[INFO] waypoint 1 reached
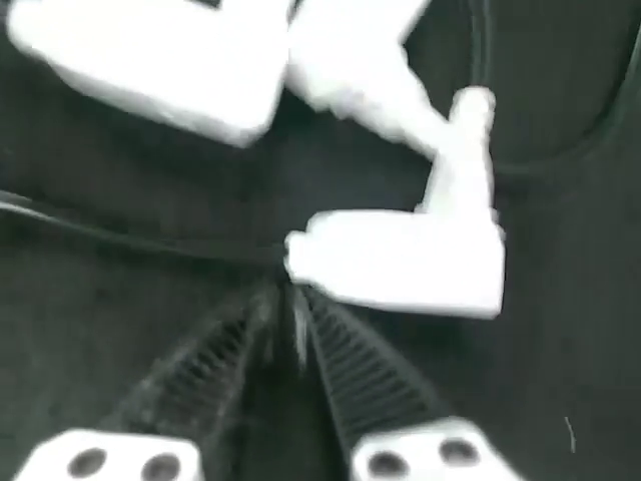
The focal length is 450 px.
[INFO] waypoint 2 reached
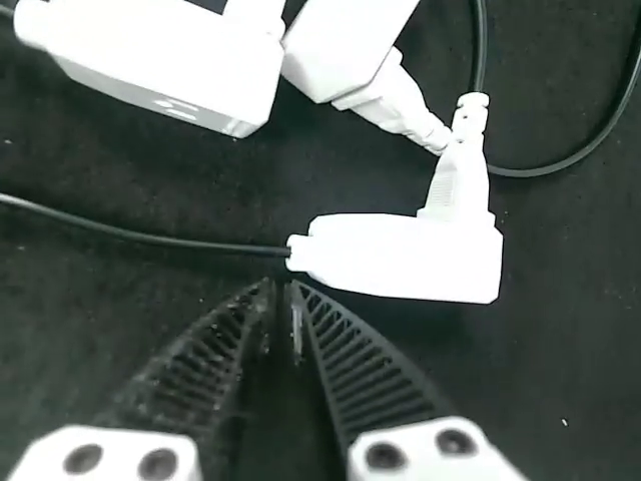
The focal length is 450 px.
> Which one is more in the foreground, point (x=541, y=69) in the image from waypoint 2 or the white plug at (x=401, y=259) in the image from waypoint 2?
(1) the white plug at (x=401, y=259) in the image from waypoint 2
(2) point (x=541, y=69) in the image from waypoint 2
(1)
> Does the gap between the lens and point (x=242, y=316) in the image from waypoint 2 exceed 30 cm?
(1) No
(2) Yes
(1)
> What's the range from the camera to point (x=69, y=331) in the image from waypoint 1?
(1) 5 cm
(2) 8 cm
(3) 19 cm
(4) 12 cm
(4)
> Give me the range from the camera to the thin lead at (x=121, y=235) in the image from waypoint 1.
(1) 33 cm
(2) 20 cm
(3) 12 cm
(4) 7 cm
(3)
